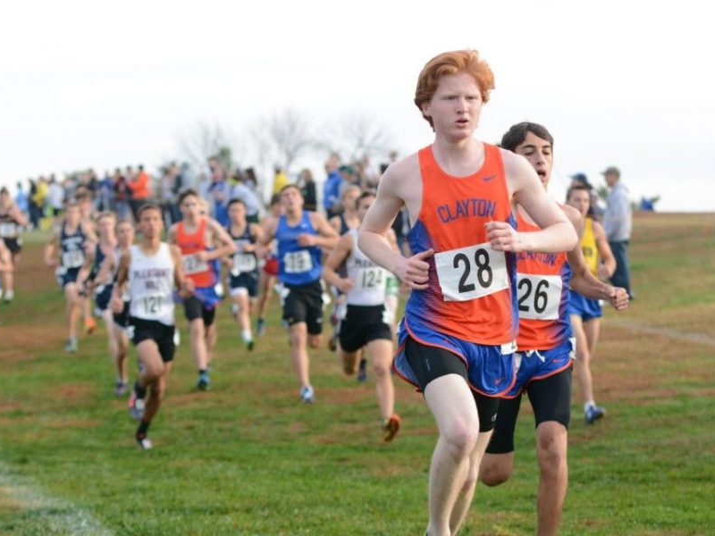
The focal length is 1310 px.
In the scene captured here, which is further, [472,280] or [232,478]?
[232,478]

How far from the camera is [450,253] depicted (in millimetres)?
5585

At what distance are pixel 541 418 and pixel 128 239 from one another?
8.89 metres

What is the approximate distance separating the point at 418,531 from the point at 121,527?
1769mm

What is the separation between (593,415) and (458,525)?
6.30 m

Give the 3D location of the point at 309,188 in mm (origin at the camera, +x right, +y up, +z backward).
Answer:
(-1030, 1723, -28135)

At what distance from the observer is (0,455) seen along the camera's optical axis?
1198 cm

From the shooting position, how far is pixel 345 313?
12242 mm

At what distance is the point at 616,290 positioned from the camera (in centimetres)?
634

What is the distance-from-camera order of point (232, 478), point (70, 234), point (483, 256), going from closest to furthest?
point (483, 256), point (232, 478), point (70, 234)

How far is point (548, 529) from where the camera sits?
600 centimetres

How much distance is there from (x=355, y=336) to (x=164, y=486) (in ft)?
9.91

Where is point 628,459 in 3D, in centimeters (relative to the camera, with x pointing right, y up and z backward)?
(216, -152, -1040)

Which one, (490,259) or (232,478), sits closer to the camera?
(490,259)

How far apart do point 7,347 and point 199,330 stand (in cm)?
1032

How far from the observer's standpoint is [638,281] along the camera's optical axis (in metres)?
27.8

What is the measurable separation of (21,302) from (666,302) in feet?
54.3

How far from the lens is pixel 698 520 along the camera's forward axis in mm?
7610

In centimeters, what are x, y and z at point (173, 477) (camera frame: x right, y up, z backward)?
(-144, -165, -1025)

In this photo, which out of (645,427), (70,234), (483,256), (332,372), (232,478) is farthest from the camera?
(70,234)

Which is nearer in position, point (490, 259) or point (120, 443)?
point (490, 259)

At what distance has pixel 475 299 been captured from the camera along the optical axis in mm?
5648

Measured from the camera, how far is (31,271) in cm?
3878
